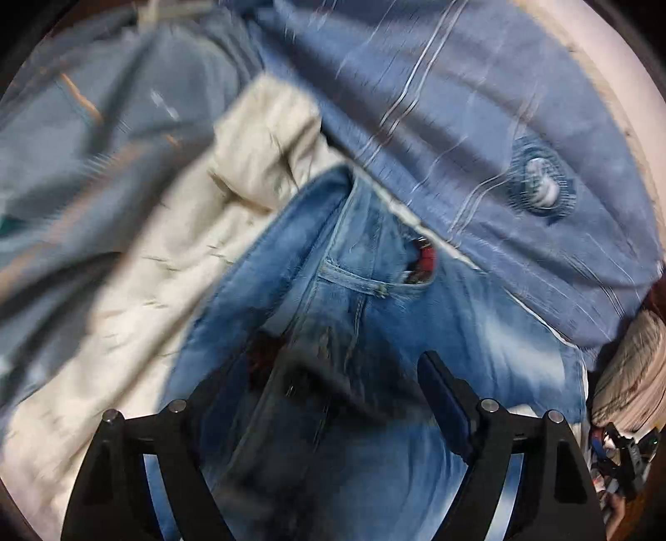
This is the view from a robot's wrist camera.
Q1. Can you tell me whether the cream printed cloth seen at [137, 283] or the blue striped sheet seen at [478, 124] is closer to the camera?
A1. The cream printed cloth, it seems.

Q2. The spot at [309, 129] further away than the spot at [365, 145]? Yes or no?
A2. no

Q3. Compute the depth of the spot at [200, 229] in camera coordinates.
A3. 0.146 meters from the camera.

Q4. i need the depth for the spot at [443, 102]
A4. I'd estimate 0.236 meters.

